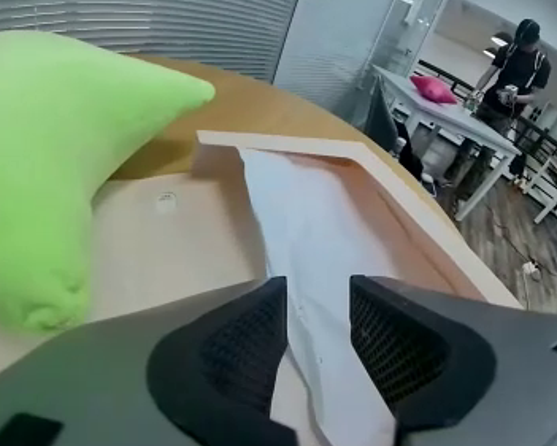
Camera-to-spot at pixel x=470, y=45 range? -> about 2.856m
How far is the spot at pixel x=489, y=3 from me, looking through this camera? -> about 1.723m
Distance of the spot at pixel x=240, y=216 from the lens? -> about 0.253m
checking depth order, the spot at pixel x=438, y=172 or the spot at pixel x=530, y=76 nearer the camera? -> the spot at pixel x=530, y=76
camera distance: the spot at pixel x=221, y=207 less than the spot at pixel x=414, y=186? True or false? -> true
Compute the norm of the vector from the spot at pixel x=414, y=186 to the spot at pixel x=221, y=207. -> about 0.354m
The spot at pixel x=470, y=45 is how far from the spot at pixel x=240, y=216? -> about 5.627m
